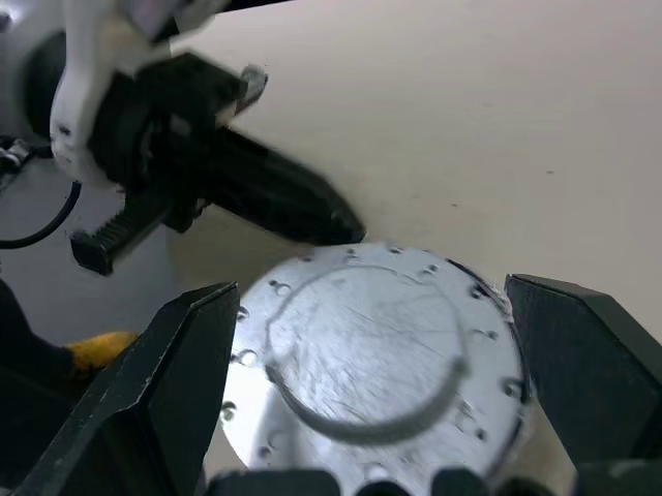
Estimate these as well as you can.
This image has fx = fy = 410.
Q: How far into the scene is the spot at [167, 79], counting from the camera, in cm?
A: 14.5 cm
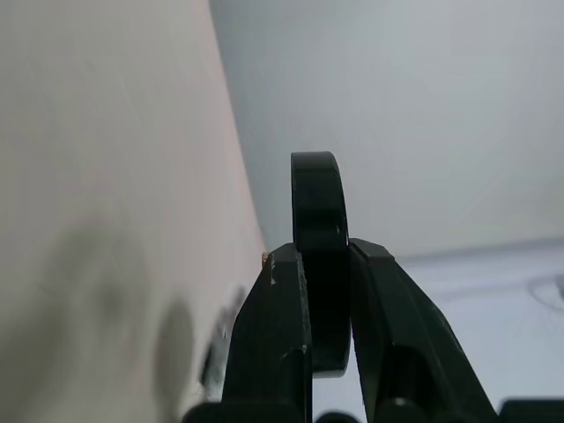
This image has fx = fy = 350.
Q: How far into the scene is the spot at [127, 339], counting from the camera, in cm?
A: 20.8 cm
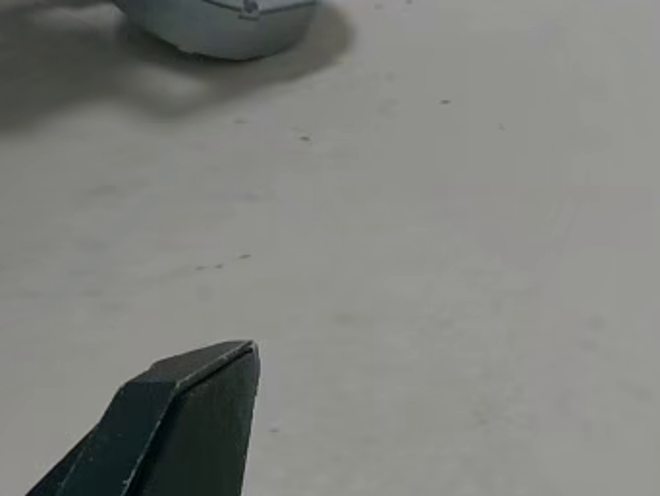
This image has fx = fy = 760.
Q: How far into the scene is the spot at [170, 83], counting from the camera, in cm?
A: 28.2 cm
